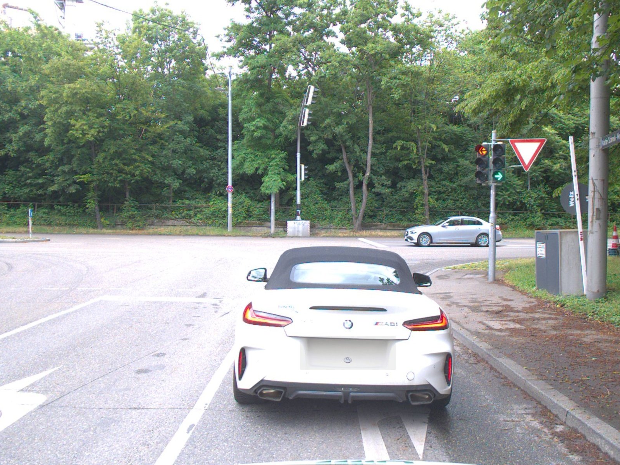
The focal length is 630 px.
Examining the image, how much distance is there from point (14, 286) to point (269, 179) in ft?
87.3

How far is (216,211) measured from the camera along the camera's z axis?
41.0m

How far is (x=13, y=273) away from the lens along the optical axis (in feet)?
54.9

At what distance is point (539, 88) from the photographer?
1590cm

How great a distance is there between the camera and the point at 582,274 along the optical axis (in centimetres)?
1188

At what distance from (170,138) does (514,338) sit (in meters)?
35.9

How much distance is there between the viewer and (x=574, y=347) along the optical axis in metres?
7.48

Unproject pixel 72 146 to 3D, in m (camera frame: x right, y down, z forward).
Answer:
(-14.75, -5.11, 39.42)

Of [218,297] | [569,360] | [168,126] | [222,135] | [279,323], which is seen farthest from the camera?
[222,135]

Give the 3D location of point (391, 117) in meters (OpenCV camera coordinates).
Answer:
(5.89, -7.86, 44.77)

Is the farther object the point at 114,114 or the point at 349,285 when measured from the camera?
the point at 114,114

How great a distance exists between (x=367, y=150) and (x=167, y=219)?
13719 millimetres

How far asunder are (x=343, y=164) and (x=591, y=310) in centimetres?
3111

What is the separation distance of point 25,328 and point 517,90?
12895mm

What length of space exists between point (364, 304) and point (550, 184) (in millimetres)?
43684

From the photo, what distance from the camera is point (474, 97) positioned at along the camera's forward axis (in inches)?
738

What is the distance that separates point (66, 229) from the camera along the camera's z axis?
39.9 meters

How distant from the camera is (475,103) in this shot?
1777 cm

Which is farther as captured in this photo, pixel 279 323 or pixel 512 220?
pixel 512 220

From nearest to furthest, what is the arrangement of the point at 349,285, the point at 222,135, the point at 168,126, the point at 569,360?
the point at 349,285 → the point at 569,360 → the point at 168,126 → the point at 222,135

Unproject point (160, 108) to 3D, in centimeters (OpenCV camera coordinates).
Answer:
(-948, -748, 4002)

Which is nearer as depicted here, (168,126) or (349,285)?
(349,285)

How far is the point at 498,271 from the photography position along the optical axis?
17029 mm
